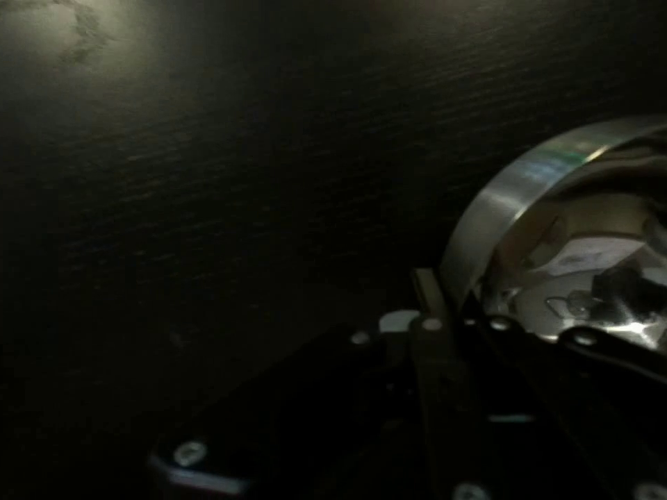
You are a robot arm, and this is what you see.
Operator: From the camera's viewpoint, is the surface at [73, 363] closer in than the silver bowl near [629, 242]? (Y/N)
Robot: N.
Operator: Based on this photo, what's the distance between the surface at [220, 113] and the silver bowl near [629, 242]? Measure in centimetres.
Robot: Around 17.8 centimetres.
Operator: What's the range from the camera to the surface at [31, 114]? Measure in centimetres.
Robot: Around 23.6 centimetres.
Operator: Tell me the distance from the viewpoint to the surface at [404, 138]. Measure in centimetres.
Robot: Around 23.2 centimetres.
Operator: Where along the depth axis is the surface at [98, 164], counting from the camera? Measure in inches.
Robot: Around 9.4 inches.
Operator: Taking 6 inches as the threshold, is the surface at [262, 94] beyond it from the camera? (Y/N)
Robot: Y.
